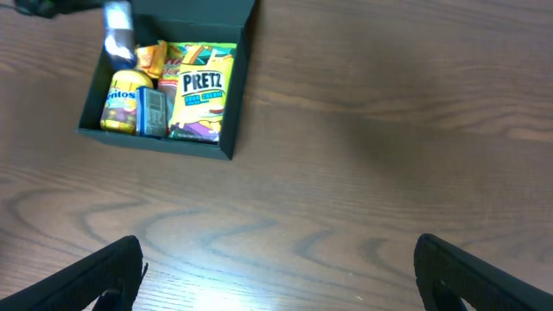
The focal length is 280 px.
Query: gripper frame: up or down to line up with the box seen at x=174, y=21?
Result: up
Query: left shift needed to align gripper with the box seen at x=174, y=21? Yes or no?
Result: yes
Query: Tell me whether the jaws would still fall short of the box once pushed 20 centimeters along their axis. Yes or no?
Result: yes
